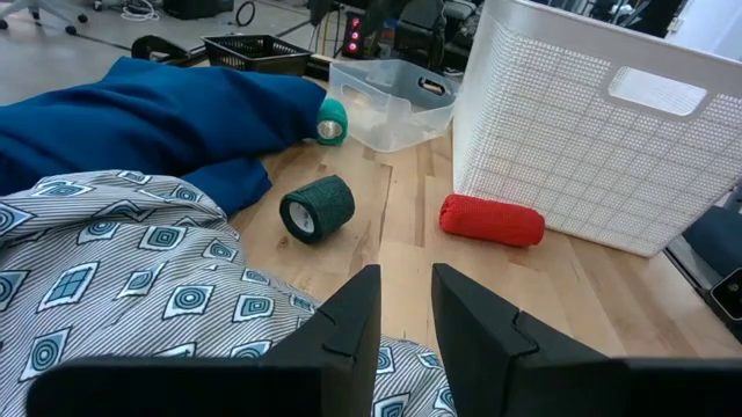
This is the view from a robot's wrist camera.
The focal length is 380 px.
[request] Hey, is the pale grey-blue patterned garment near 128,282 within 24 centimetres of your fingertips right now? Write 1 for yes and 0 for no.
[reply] 1
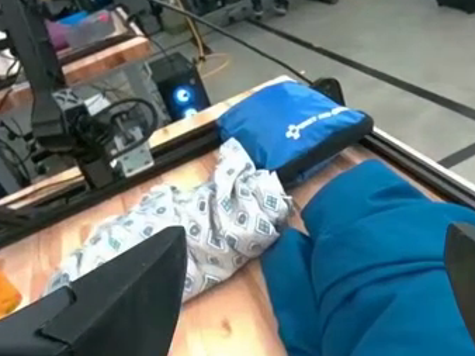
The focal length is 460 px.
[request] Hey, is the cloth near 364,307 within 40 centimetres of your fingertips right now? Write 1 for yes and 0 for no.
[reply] 1
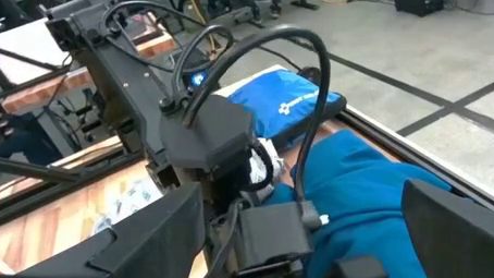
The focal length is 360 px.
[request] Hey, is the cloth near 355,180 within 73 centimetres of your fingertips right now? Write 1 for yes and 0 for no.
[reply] 1
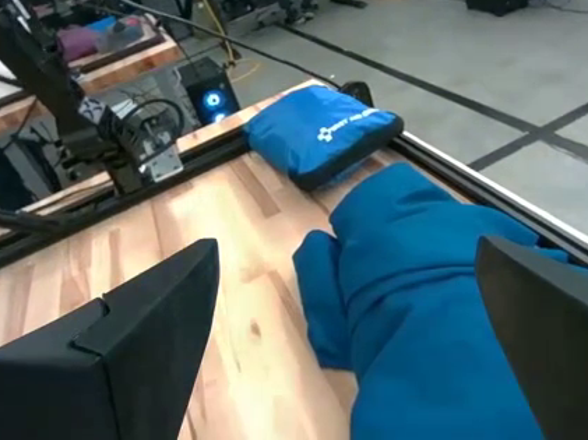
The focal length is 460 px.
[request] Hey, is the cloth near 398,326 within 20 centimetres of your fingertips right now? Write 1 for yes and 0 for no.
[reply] 0
